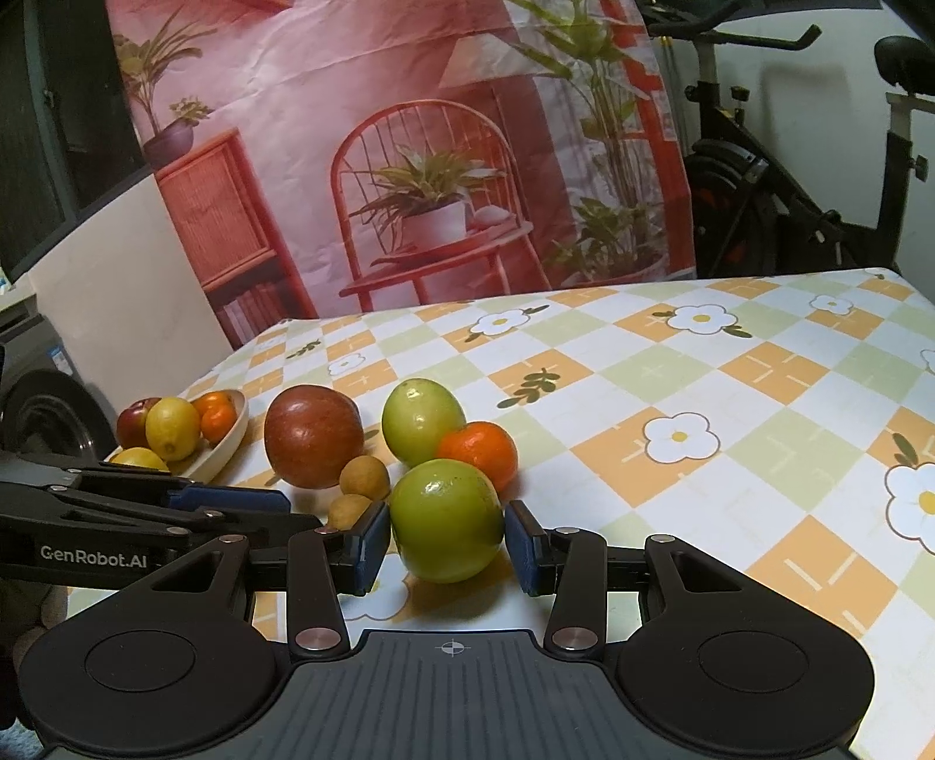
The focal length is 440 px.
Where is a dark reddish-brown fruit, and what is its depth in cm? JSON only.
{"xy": [313, 431], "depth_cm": 22.6}
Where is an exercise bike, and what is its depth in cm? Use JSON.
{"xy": [758, 223], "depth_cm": 84.6}
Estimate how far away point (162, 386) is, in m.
1.135
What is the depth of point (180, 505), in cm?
16.5
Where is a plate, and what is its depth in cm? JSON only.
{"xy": [209, 460], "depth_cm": 28.1}
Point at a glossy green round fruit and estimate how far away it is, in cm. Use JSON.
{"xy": [446, 513], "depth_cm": 13.4}
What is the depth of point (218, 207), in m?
0.735
